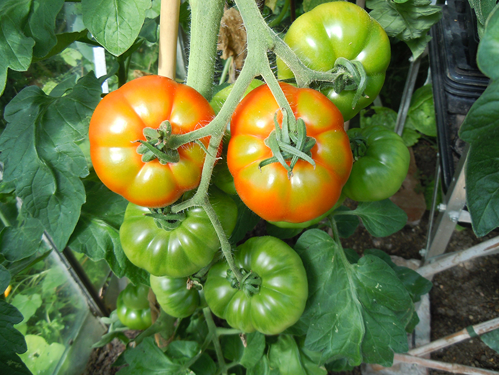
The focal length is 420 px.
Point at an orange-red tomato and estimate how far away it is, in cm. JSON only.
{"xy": [274, 176], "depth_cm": 22.0}
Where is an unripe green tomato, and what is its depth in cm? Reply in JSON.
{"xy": [270, 291], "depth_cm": 32.0}
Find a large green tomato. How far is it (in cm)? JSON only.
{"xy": [177, 240], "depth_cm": 28.1}
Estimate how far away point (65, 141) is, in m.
0.296
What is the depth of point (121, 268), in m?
0.342
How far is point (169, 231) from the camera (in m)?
0.285
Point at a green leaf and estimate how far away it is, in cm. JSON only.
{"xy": [351, 304], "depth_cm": 35.2}
